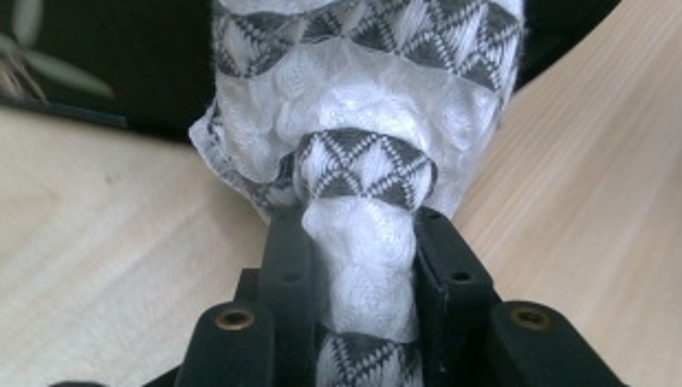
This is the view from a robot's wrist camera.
Which has the larger depth value, the tray @ (108,38) or the white cloth @ (361,91)?
Answer: the tray
Is the camera more than 40 centimetres away from point (623,190)? Answer yes or no.
Answer: no
Between point (309,115) and point (163,324), which is further from where the shot was taken?
Answer: point (163,324)
depth check: point (476,260) vs point (155,196), which is farther
Answer: point (155,196)
How far into the scene is point (295,328), counting from the camera in centimeters?
Answer: 6.9 centimetres
